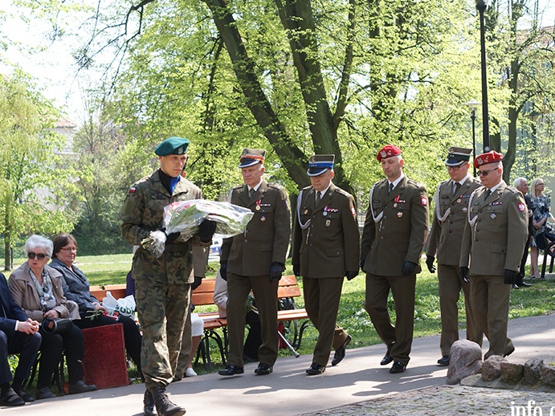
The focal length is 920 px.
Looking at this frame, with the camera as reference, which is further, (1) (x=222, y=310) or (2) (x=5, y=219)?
(2) (x=5, y=219)

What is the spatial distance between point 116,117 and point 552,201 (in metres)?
49.7

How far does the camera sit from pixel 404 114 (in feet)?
82.8

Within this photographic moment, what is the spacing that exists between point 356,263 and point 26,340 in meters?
3.36

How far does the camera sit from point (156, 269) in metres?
7.28

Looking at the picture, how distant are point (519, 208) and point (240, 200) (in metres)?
2.87

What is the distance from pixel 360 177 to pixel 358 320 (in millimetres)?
10261

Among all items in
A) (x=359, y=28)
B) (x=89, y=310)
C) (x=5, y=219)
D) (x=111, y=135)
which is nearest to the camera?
(x=89, y=310)

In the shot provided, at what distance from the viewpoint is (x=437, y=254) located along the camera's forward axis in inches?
395

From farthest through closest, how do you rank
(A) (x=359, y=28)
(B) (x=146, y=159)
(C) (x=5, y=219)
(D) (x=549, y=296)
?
(C) (x=5, y=219) → (B) (x=146, y=159) → (A) (x=359, y=28) → (D) (x=549, y=296)

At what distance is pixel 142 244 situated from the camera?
7.04 metres

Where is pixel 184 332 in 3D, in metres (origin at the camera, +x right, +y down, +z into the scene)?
(-0.96, 1.29, 9.48)

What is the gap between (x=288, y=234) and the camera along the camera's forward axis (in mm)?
9540

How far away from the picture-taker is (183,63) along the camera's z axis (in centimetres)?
2545

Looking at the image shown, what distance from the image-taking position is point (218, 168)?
25790 millimetres

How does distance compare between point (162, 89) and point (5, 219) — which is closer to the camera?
point (162, 89)

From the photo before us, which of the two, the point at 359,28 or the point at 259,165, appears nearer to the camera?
the point at 259,165

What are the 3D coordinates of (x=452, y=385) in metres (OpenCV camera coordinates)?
(1.58, 1.61, 8.32)

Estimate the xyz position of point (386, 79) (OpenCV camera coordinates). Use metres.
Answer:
(2.90, -3.42, 24.39)

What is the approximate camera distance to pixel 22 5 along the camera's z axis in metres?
21.0

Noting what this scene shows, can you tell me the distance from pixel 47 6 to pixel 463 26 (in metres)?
11.5

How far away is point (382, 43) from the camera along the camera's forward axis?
22820mm

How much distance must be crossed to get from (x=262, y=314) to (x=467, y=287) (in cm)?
221
